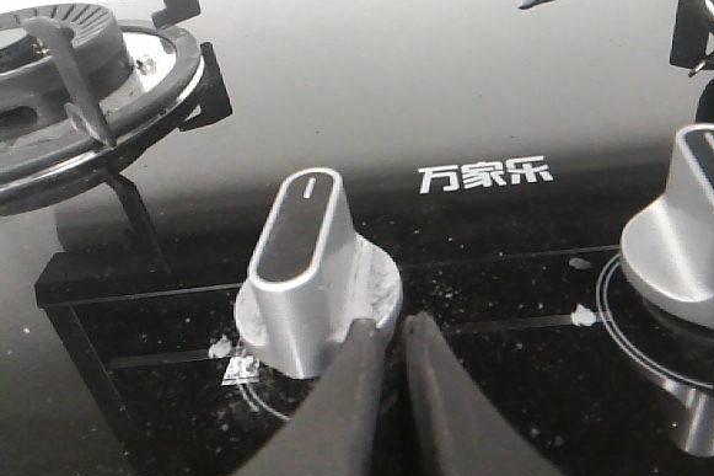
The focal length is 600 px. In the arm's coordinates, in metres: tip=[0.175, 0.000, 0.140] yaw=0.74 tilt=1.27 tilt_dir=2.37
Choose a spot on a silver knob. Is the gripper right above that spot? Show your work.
Silver knob: pixel (309, 269)
Where the gripper would land: (413, 456)
Gap right in the picture ≈ -0.016 m
Gap up in the picture ≈ 0.018 m
Picture right, in the arm's axes = (cos(yaw), sin(yaw)) = (cos(0.74), sin(0.74)) = (0.738, 0.674)
Picture up, in the arm's axes = (-sin(yaw), cos(yaw)) = (-0.674, 0.738)
Move = gap right × picture right + gap up × picture up = -0.016 × (0.738, 0.674) + 0.018 × (-0.674, 0.738) = (-0.024, 0.002) m
New position = tip + move = (0.175, 0.000) + (-0.024, 0.002) = (0.151, 0.002) m
Distance to move = √((-0.024)² + 0.002²) = 0.024 m
Lined up (within 0.02 m)? 0.024 ≥ 0.02, so no
